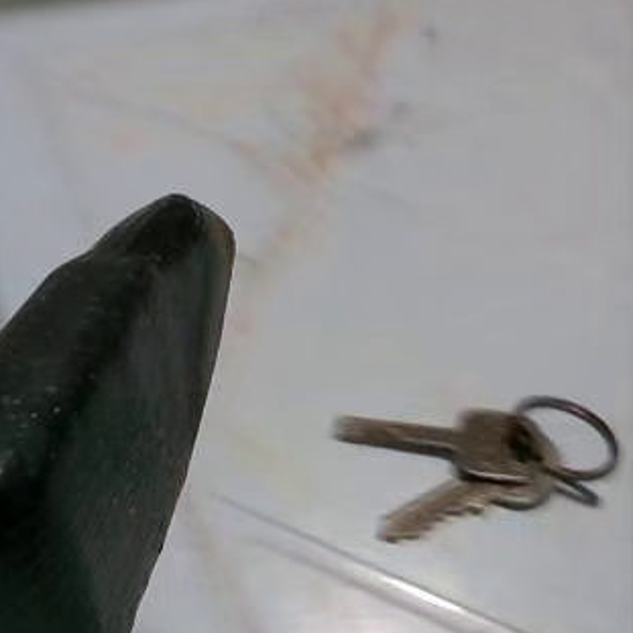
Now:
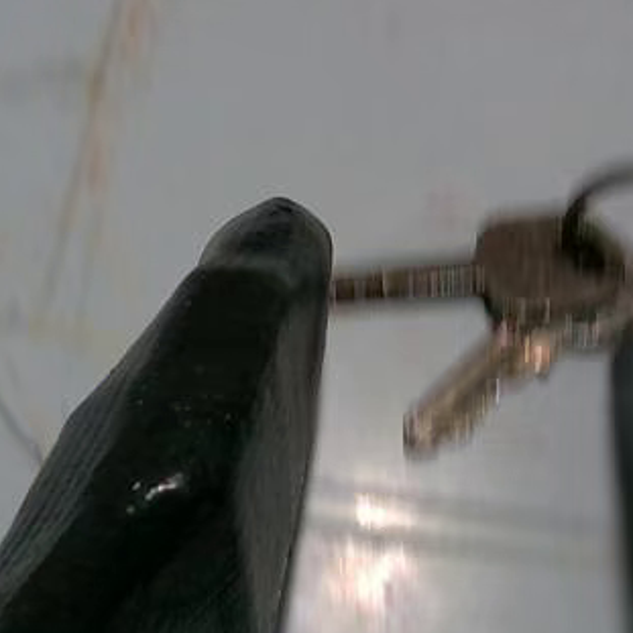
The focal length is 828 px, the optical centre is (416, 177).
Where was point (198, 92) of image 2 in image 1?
[314, 287]
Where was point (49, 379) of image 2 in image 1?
hidden
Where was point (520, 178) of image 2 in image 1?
[497, 388]
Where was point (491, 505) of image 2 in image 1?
[416, 579]
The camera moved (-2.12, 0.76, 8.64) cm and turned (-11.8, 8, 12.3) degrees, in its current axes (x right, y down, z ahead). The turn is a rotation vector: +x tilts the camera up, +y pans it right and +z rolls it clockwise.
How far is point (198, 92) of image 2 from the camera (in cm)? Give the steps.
Same point in image 1: (314, 287)
Lens distortion: small
Corrected for the turn = (314, 287) rotated by (11.8, -8, -12.3) degrees = (204, 150)
Shift in y = 150 - 92 = 58 px
Pixels from centre = 150 - 177 = -27 px
Depth = (focal length · move down - pixels from centre · move ahead) / shift = (828 · 0.76 - (-27) · 8.64) / 58 = (629.28 - (-233.28)) / 58 = 862.56 / 58 = 14.9 cm
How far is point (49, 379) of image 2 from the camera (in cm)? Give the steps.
Same point in image 1: hidden, so can't triangulate
Estimated depth ≈ 11.4 cm
